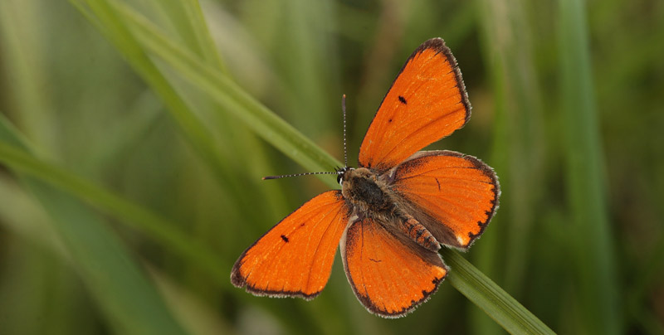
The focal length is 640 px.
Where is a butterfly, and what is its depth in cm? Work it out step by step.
Pixel: (388, 202)
Edge pixels: (305, 297), (467, 95)
Size in the image = √((467 - 305)² + (297 - 95)²) = 259 px
Real size ≈ 2.9 cm
Depth = focal length · real size / size in the image = 640 · 2.9 / 259 = 7.2 cm
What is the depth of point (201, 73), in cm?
7.3
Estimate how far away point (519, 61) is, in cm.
8.4
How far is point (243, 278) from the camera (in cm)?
7.0
